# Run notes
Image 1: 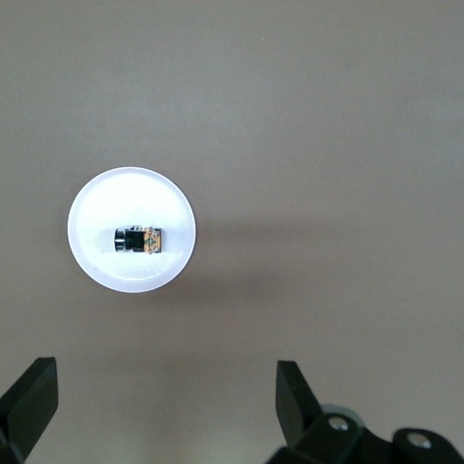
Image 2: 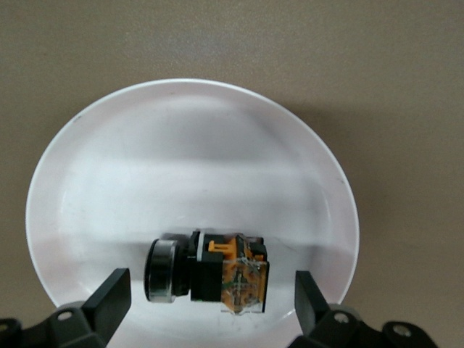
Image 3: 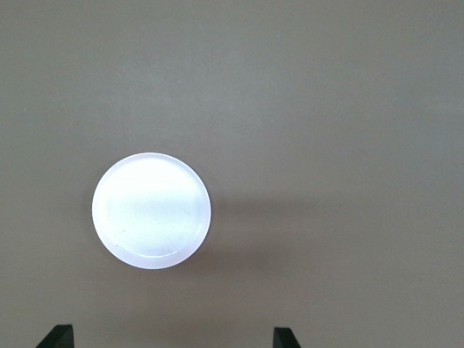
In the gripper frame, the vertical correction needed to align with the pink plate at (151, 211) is 1.6 cm up.
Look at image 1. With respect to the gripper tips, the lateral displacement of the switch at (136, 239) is 6.8 cm left.
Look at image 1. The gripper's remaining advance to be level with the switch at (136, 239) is 37.4 cm.
